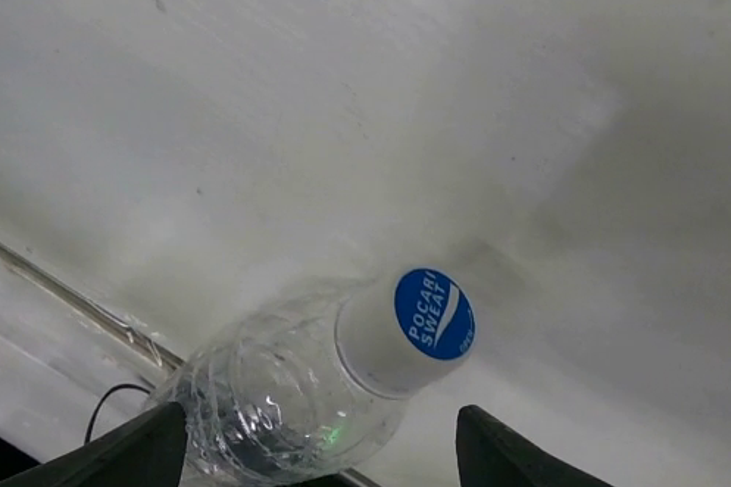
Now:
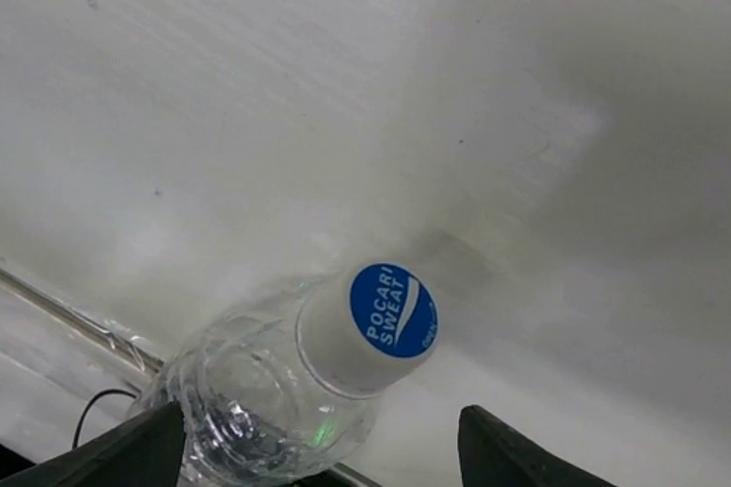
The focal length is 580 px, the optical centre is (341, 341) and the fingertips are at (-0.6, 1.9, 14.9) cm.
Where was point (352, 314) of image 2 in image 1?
[396, 314]
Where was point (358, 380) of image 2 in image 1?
[393, 379]
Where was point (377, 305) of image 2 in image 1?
[419, 307]
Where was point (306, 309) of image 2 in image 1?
[347, 308]
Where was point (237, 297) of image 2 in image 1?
[267, 297]
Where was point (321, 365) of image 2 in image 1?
[358, 363]
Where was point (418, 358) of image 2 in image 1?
[456, 361]
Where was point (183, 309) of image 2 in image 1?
[208, 306]
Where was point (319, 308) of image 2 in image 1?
[362, 307]
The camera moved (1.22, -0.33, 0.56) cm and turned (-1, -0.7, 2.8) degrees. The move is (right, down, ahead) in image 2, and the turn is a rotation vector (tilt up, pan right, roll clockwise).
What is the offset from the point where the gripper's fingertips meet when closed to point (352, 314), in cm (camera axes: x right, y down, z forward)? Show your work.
Match in image 1: (396, 314)
Lens distortion: small
With the camera's turn undone = (396, 314) rotated by (1, 0.7, -2.8) degrees = (402, 301)
Shift in x = 402 - 352 = 50 px
Pixels from centre = 402 - 341 = 61 px
Depth = (focal length × move right - pixels from centre × move ahead) / shift = (580 × 1.22 - 61 × 0.56) / 50 = (707.6 - 34.16) / 50 = 673.44 / 50 = 13.5 cm
Right of the camera = (x - centre x) × depth / focal length = (352 - 341) × 13.5 / 580 = 0.3 cm
Down from the camera = (y - centre y) × depth / focal length = (314 - 341) × 13.5 / 580 = -0.6 cm
From the fingertips = (right, down, depth) - fingertips = (0.3, -0.6, 13.5) - (-0.6, 1.9, 14.9) = (0.9, -2.5, -1.4) cm
Would the fingertips close on that exact spot? no
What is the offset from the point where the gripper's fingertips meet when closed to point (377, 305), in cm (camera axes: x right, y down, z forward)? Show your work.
Match in image 1: (419, 307)
Lens distortion: small
With the camera's turn undone = (419, 307) rotated by (1, 0.7, -2.8) degrees = (424, 293)
Shift in x = 424 - 377 = 47 px
Pixels from centre = 424 - 341 = 83 px
Depth = (focal length × move right - pixels from centre × move ahead) / shift = (580 × 1.22 - 83 × 0.56) / 47 = (707.6 - 46.48) / 47 = 661.12 / 47 = 14.1 cm
Right of the camera = (x - centre x) × depth / focal length = (377 - 341) × 14.1 / 580 = 0.9 cm
Down from the camera = (y - centre y) × depth / focal length = (305 - 341) × 14.1 / 580 = -0.9 cm
From the fingertips = (right, down, depth) - fingertips = (0.9, -0.9, 14.1) - (-0.6, 1.9, 14.9) = (1.5, -2.8, -0.8) cm
Would the fingertips close on that exact spot? no
